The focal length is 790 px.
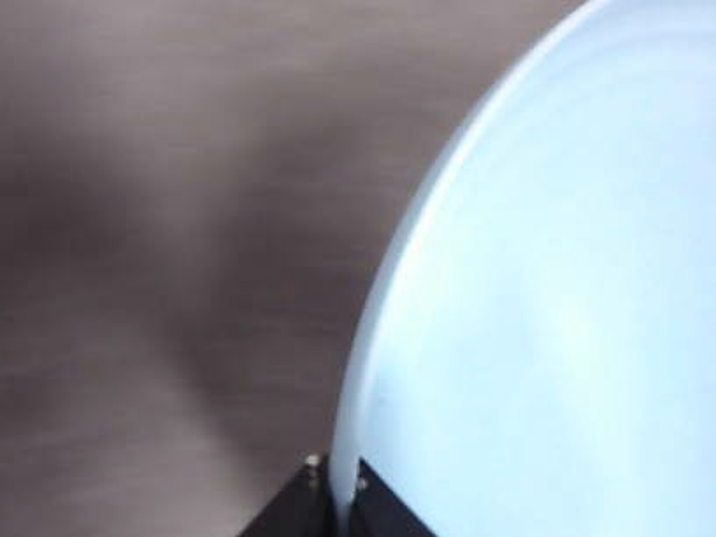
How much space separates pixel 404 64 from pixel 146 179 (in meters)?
0.113

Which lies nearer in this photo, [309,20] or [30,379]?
[30,379]

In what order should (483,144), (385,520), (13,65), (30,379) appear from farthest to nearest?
(13,65)
(30,379)
(483,144)
(385,520)

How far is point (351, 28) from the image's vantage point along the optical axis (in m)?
0.323

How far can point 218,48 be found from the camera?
0.305 m

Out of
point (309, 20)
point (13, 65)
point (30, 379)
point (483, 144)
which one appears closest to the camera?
point (483, 144)

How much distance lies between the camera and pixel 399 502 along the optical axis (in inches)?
4.34

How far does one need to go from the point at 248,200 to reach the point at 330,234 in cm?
3.2

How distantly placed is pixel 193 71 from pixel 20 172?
0.073 m

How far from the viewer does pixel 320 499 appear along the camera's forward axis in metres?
0.112

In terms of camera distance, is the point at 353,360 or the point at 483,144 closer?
the point at 353,360

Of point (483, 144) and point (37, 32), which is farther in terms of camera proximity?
point (37, 32)

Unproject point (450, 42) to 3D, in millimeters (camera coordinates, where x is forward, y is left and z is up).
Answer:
(332, -37, 91)

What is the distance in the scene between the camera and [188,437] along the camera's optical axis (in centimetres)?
25.6

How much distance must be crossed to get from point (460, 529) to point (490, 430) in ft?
0.066

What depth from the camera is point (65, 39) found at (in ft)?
0.959

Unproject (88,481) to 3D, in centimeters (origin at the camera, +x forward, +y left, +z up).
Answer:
(24.5, 8.5, -6.7)

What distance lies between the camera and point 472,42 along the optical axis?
335 millimetres

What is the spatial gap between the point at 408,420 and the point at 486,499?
2.7 cm

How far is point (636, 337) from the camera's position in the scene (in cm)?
17.6

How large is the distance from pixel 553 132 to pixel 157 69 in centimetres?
18.4

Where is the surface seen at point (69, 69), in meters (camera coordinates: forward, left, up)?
(0.289, 0.103, 0.071)

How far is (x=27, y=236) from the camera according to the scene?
0.871 ft
